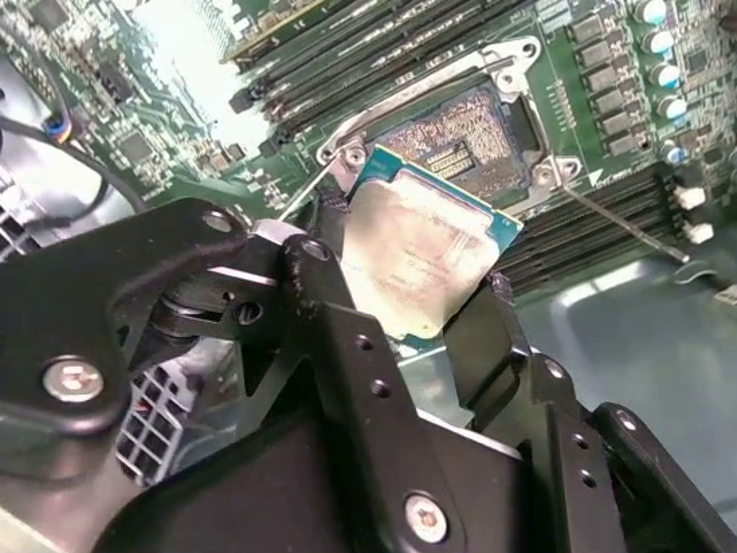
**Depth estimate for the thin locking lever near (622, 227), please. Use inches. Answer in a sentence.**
It's about 10.0 inches away.

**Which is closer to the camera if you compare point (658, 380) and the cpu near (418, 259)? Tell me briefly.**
The cpu near (418, 259), by the look of it.

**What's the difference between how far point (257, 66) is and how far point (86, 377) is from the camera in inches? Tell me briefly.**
Roughly 6.1 inches.

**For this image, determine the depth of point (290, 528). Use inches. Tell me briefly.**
About 2.3 inches.

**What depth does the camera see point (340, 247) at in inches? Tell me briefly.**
Looks like 5.0 inches.

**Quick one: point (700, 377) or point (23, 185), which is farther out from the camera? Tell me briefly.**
Probably point (23, 185).

